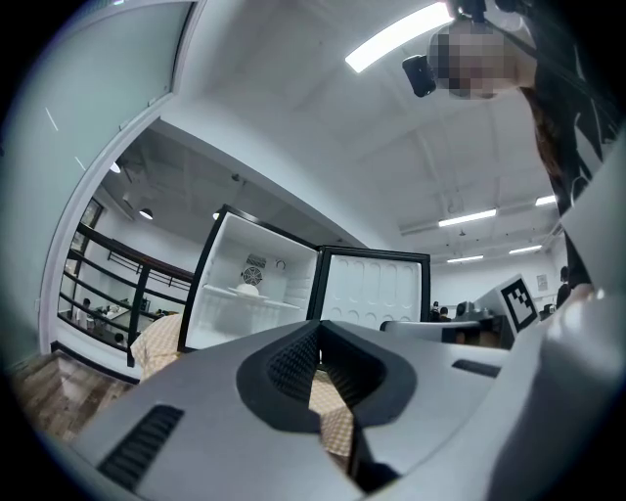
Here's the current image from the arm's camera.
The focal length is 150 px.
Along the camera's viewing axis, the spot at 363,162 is 2.31 meters out.
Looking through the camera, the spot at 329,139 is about 2.06 meters away.
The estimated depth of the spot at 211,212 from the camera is 3.11 meters.
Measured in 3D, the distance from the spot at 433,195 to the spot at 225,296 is 3.76 meters.
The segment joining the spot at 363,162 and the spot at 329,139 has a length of 0.72 meters.
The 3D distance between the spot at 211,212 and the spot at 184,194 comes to 0.78 meters.
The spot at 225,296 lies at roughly 0.55 meters from the camera.
